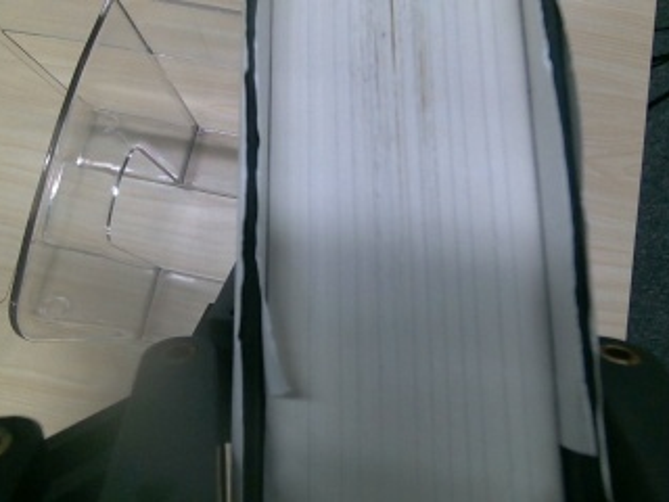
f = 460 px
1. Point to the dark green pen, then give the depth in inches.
no dark green pen in this image
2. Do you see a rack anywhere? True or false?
true
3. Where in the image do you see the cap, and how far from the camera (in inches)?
not in view
